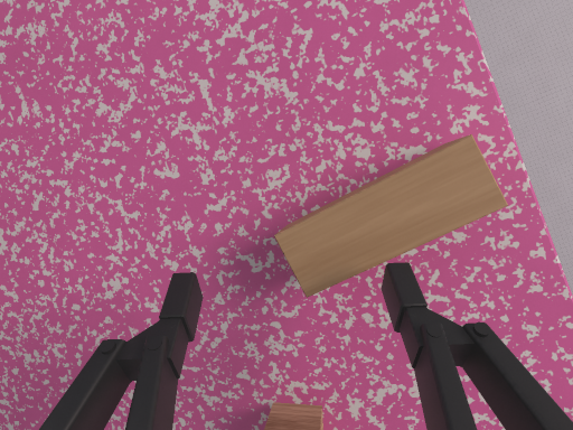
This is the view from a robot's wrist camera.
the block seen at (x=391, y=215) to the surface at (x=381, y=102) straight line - 0.069 m
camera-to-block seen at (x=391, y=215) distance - 0.148 m
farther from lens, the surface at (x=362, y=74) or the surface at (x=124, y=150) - the surface at (x=124, y=150)
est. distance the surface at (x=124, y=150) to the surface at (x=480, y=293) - 0.223 m
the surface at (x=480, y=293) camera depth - 0.182 m
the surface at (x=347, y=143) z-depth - 0.185 m
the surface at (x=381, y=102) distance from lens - 0.180 m
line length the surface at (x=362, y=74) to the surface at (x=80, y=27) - 0.173 m
